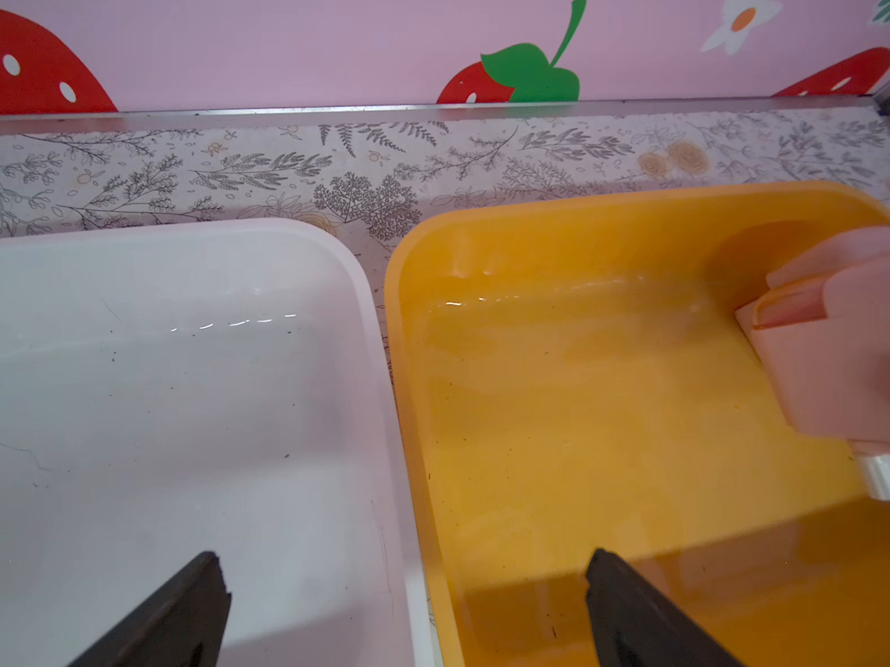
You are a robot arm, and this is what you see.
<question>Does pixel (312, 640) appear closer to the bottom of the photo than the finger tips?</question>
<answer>Yes.</answer>
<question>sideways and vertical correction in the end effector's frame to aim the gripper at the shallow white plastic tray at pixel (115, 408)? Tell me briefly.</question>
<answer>You'd move 6.9 inches left and 1.7 inches down.</answer>
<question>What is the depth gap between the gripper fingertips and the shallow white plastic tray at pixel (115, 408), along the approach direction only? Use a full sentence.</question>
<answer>The axial distance from the jaws to the shallow white plastic tray at pixel (115, 408) is 4.9 inches.</answer>
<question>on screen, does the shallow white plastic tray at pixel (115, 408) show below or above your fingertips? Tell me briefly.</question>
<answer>The shallow white plastic tray at pixel (115, 408) appears above the fingertips in the picture.</answer>
